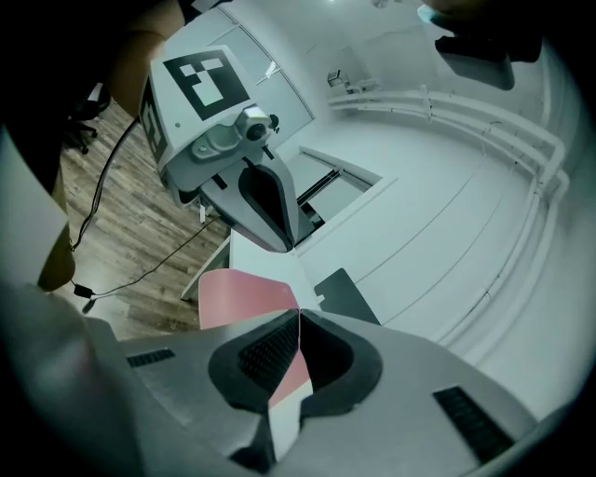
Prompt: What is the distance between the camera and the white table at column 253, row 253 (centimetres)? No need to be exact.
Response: 59 cm

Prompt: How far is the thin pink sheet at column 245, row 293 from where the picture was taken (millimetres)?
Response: 383 mm

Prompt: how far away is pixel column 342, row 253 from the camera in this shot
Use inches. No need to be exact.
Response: 38 in

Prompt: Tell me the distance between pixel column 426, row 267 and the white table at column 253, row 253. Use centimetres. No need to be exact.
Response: 94 cm

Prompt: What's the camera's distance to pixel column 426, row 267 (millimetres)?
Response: 632 mm

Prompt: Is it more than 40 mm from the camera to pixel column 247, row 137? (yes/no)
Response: yes

